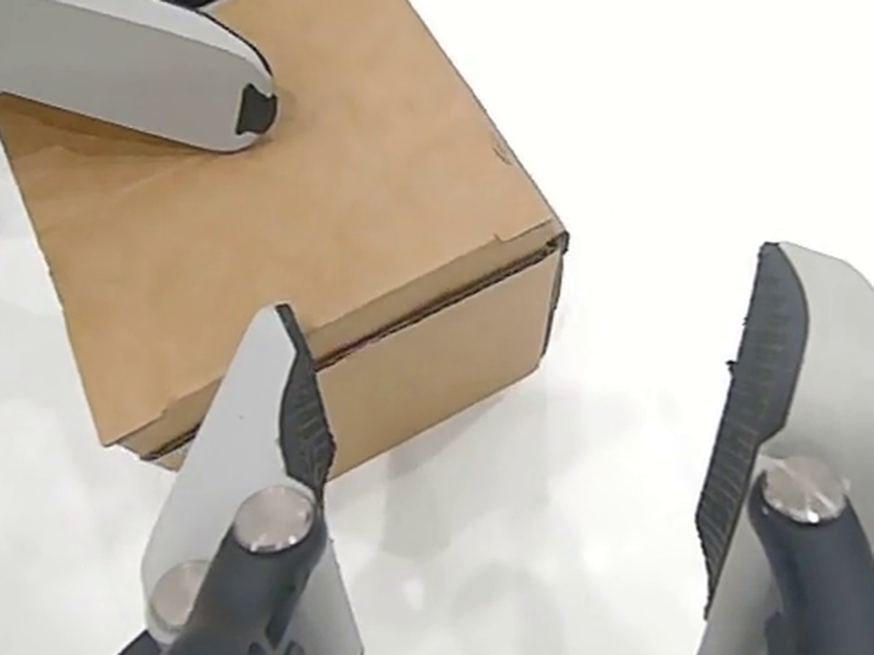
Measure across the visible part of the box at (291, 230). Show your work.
Real size ~ 8.2 cm
Edge pixels: (67, 328), (502, 140)
Apparent size = sqrt((502 - 67)**2 + (328 - 140)**2) = 474 px
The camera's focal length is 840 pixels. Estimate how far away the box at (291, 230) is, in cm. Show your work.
Distance from the camera = focal length * real size / apparent size = 840 * 8.2 / 474 = 14.5 cm
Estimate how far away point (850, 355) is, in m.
0.086
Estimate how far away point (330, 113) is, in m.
0.160
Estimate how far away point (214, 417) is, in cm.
10.0
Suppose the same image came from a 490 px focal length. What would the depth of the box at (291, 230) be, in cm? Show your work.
Distance from the camera = focal length * real size / apparent size = 490 * 8.2 / 474 = 8.5 cm
